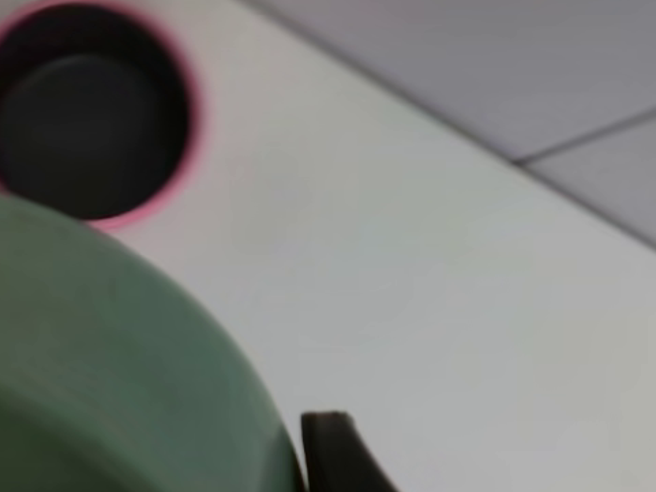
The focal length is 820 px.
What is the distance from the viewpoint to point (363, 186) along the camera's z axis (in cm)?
40.5

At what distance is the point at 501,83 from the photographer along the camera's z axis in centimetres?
35.4

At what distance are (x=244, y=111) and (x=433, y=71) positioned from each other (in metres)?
0.093

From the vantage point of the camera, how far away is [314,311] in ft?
1.294

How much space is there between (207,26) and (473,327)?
0.635 feet

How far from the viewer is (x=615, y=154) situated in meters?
0.356

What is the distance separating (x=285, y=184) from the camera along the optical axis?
40.0 cm

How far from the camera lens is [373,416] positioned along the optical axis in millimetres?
378

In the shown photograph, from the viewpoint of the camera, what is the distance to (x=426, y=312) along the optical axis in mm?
391

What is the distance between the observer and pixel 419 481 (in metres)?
0.370

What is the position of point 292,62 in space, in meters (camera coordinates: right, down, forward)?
(-0.017, -0.090, 0.407)

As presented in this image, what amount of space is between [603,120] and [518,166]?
79 mm

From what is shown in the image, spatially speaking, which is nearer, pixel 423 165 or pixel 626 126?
pixel 626 126

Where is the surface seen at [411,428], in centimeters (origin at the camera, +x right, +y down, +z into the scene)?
(3.8, 8.4, 37.4)

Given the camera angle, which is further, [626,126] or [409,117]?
[409,117]

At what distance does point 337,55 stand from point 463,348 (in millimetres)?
156

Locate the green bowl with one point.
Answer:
(74, 393)

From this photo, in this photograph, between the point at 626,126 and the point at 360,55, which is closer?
the point at 626,126
